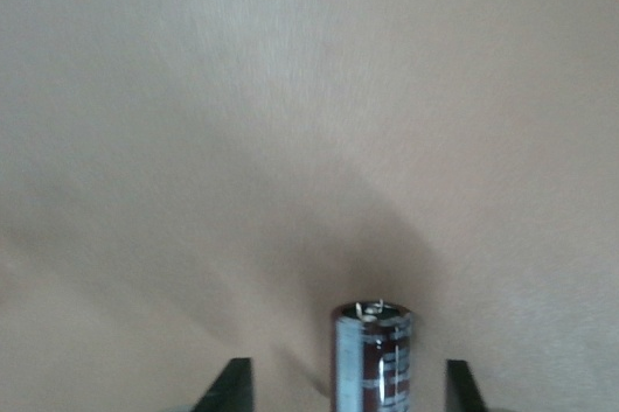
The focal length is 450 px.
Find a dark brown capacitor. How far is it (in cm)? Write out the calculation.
Pixel: (370, 337)
Opposite edges: (332, 374), (409, 374)
Size in pixels = 409 − 332 = 77 px
Real size ≈ 2.8 cm
Depth = focal length × real size / size in pixels = 450 × 2.8 / 77 = 16.4 cm
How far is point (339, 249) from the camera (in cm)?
18.1
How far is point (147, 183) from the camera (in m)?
0.179
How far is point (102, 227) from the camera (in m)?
0.181
